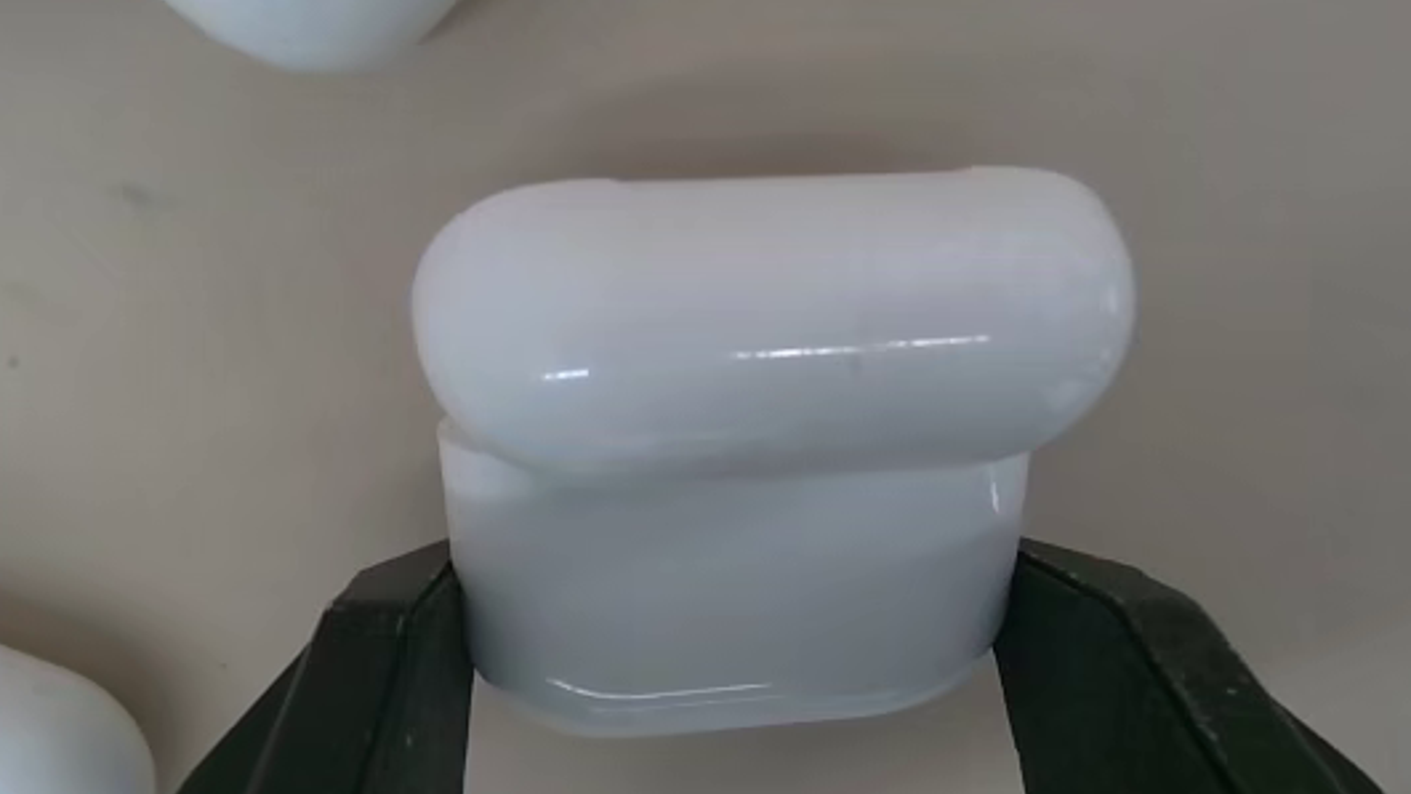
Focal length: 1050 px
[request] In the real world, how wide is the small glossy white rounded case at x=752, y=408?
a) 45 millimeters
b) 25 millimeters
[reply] a)
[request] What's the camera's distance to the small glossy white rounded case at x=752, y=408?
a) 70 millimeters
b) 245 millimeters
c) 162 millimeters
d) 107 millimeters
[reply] a)
